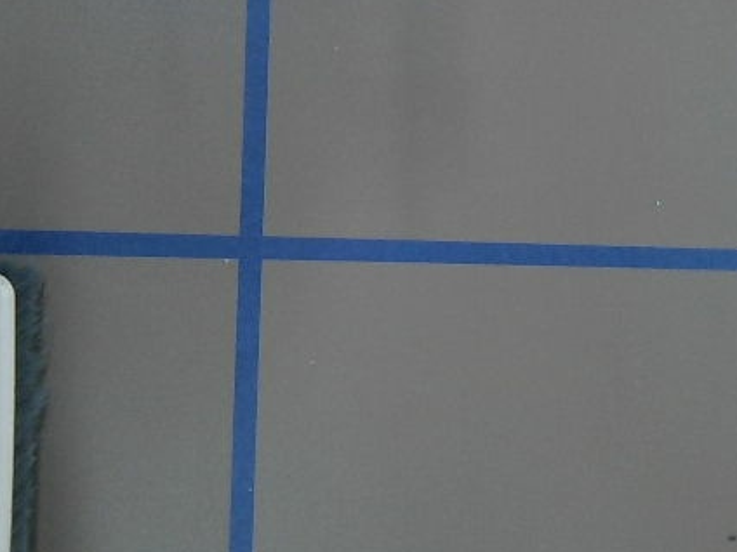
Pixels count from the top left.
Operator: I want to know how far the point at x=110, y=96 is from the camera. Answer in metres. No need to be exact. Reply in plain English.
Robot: Along the camera's viewing axis, the point at x=110, y=96 is 0.32 metres out.
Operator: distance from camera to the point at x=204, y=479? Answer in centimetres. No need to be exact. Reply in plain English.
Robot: The point at x=204, y=479 is at a depth of 34 centimetres.
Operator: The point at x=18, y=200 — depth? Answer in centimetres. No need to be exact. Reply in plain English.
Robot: From where the picture was taken, the point at x=18, y=200 is about 32 centimetres away.
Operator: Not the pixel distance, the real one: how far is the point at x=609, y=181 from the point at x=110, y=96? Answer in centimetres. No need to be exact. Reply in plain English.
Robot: Taking depth into account, the point at x=609, y=181 and the point at x=110, y=96 are 22 centimetres apart.
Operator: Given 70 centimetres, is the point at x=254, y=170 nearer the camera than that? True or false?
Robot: true
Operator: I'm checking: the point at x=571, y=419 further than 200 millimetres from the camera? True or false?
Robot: true
